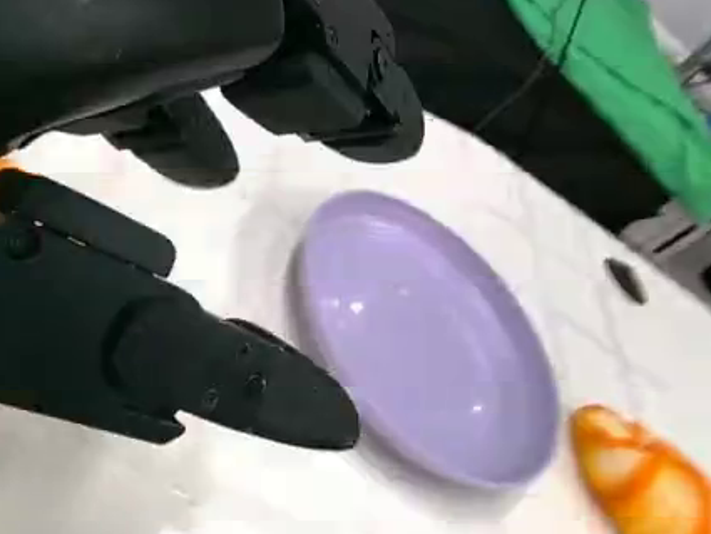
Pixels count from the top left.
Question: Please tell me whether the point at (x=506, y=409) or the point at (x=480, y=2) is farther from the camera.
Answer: the point at (x=480, y=2)

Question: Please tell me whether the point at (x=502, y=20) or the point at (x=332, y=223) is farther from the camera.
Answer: the point at (x=502, y=20)

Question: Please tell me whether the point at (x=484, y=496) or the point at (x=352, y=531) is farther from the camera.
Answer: the point at (x=484, y=496)

